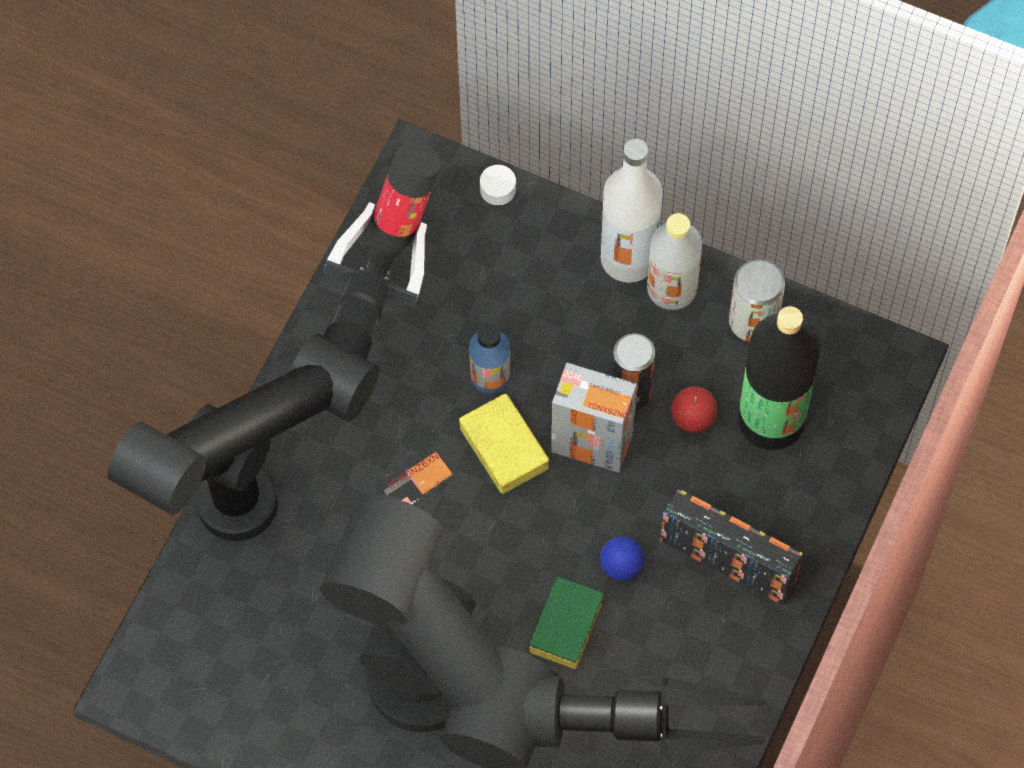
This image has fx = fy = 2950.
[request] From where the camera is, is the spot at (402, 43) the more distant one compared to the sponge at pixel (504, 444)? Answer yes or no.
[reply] yes
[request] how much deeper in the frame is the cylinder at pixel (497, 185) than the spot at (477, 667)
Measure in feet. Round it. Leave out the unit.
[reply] 2
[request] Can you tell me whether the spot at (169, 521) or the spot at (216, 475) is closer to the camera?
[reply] spot at (216, 475)
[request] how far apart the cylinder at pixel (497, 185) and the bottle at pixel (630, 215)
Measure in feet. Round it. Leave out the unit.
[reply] 1
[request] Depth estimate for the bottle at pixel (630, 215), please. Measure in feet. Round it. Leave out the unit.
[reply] 12
